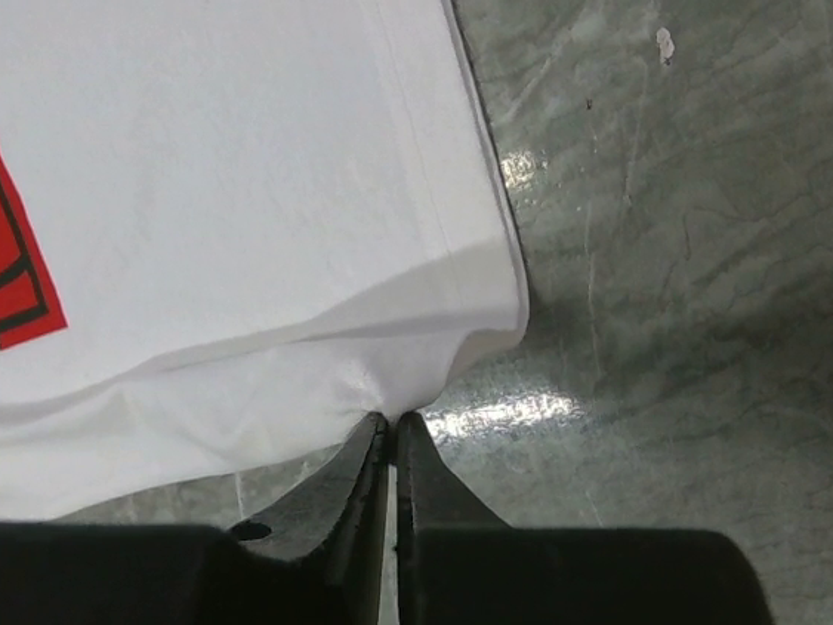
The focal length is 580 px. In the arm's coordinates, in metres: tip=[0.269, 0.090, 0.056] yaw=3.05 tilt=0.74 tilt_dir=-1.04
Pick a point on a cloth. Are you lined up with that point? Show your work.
Cloth: at (224, 237)
Spot straight below the gripper: (466, 373)
Offset right in the image ≈ -0.100 m
Offset up in the image ≈ 0.039 m
Image right, in the arm's axes = (cos(yaw), sin(yaw)) = (cos(3.05), sin(3.05)) = (-0.996, 0.091)
Image up, in the arm's axes = (-sin(yaw), cos(yaw)) = (-0.091, -0.996)
Move = offset right · image right + offset up · image up = -0.100 · (-0.996, 0.091) + 0.039 · (-0.091, -0.996) = (0.096, -0.048) m
New position = tip + move = (0.269, 0.090) + (0.096, -0.048) = (0.365, 0.042) m
Distance to move = √(0.096² + (-0.048)²) = 0.107 m
Lined up (within 0.02 m)? 0.107 ≥ 0.02, so no
